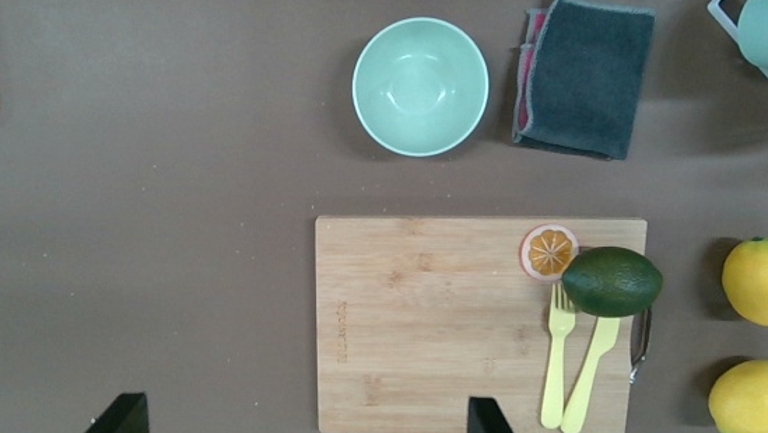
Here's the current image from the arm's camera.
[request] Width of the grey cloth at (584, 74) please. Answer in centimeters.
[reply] 11.9
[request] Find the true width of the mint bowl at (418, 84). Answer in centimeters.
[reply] 12.0
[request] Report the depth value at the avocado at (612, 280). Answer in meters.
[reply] 0.484
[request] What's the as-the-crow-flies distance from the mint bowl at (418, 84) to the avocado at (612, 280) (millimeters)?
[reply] 252
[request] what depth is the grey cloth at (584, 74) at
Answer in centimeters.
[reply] 50.3
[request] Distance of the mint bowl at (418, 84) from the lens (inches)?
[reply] 20.3
